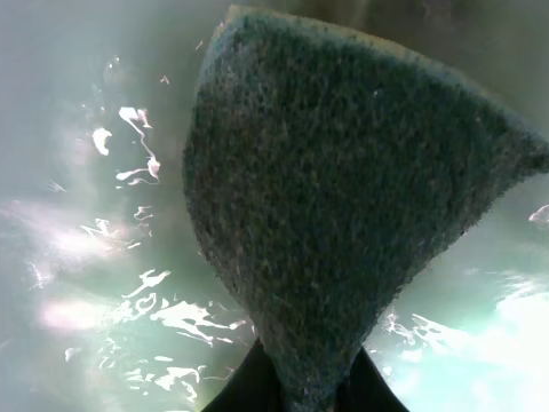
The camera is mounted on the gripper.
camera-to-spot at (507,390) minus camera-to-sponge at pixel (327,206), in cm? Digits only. 3.6
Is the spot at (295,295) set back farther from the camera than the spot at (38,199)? No.
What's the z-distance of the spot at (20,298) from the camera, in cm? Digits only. 10.0
